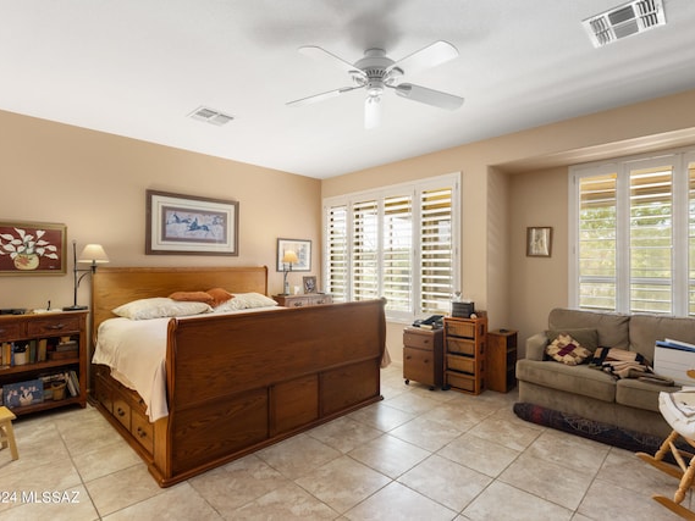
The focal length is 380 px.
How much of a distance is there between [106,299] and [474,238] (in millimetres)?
3953

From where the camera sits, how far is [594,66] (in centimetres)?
258

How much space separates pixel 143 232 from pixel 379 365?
3.01 m

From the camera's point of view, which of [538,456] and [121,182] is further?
[121,182]

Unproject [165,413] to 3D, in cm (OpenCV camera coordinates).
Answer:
(-109, 92, 234)

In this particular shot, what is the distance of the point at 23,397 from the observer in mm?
3386

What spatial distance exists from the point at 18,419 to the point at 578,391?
15.4 feet

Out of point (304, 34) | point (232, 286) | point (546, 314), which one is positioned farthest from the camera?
point (232, 286)

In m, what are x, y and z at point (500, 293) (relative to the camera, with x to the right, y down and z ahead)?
(1.76, 0.38, 4.31)

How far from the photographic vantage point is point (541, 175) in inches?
168

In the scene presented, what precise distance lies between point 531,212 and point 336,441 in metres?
3.26

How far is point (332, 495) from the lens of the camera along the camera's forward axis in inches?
87.1

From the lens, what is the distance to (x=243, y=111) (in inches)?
137

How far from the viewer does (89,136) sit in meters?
4.02

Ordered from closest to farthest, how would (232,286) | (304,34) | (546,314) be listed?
(304,34)
(546,314)
(232,286)

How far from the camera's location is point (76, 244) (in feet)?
13.0

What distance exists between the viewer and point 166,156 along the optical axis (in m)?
4.54

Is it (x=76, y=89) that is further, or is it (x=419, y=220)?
(x=419, y=220)

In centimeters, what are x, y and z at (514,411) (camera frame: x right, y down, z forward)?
(148, 134, 332)

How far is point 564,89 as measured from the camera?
2925 mm

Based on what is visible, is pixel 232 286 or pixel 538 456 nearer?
pixel 538 456

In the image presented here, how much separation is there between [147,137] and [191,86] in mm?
1576

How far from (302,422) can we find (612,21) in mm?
3372
